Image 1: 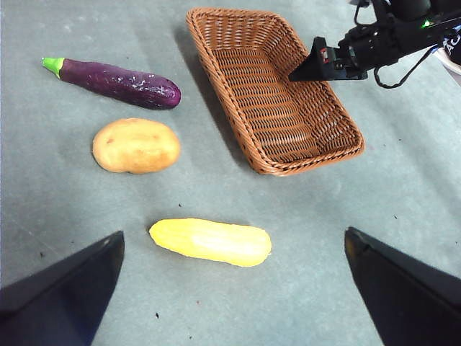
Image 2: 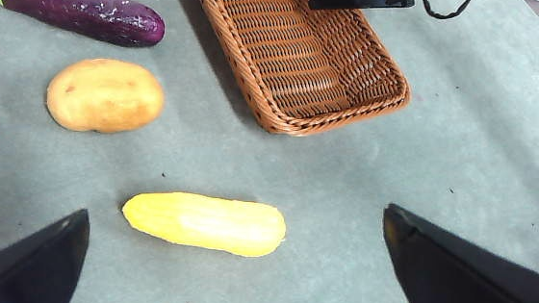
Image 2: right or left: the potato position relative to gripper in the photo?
left

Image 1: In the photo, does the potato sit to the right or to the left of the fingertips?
left

